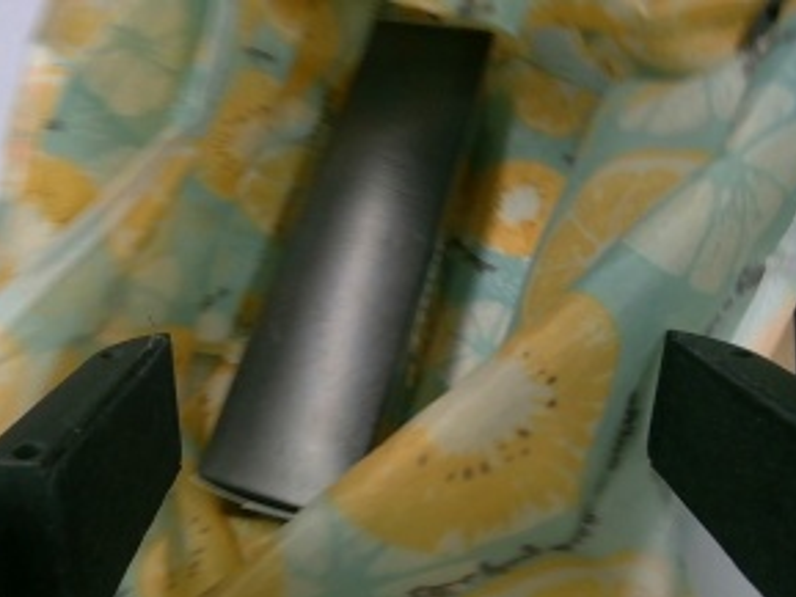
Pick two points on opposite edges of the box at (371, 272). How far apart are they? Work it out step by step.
Physical size ≈ 5.0 cm
Edges: (283, 240), (423, 292)
Apparent size = sqrt((423 - 283)^2 + (292 - 240)^2) = 149 px
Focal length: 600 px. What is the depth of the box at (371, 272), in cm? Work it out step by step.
Distance = focal length * physical size / apparent size = 600 * 5.0 / 149 = 20.1 cm
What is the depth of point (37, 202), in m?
0.167
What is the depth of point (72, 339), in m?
0.161
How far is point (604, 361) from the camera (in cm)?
9.4
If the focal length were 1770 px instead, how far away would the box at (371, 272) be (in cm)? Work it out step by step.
Distance = focal length * physical size / apparent size = 1770 * 5.0 / 149 = 59.4 cm
